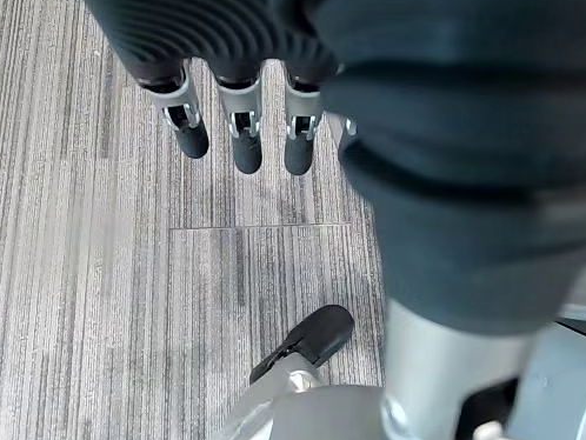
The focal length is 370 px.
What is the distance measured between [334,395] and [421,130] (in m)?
0.169

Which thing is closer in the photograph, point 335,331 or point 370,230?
point 335,331

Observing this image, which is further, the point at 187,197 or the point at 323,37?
the point at 187,197

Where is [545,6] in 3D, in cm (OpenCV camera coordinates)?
(3.0, -2.5, 4.5)

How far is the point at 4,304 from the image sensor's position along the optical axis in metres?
0.538

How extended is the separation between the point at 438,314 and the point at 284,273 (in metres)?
0.503

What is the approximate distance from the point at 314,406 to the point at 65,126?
621 millimetres

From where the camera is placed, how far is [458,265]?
0.068m

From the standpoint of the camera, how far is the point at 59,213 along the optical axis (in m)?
0.572

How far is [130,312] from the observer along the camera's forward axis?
54.7 centimetres

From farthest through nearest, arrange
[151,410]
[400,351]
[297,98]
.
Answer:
[151,410] > [297,98] > [400,351]

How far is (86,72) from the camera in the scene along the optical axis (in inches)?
24.70

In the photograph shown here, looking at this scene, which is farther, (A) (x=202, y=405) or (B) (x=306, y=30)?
(A) (x=202, y=405)

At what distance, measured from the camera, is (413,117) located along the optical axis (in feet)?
0.187

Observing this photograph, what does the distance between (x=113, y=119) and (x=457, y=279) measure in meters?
0.661

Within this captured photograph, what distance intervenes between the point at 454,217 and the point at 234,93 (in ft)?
0.297

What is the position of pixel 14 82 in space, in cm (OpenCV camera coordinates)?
(-47.5, -23.4, 61.6)

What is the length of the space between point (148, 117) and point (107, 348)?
37.4cm

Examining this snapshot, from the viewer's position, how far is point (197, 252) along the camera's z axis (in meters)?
0.573

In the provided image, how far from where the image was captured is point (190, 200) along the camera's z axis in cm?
59.0

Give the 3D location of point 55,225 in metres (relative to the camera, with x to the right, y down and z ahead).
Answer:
(-0.371, 0.008, 0.568)

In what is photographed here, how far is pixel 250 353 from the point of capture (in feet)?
1.795

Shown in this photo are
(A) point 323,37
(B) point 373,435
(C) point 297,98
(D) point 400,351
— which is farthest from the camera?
(B) point 373,435
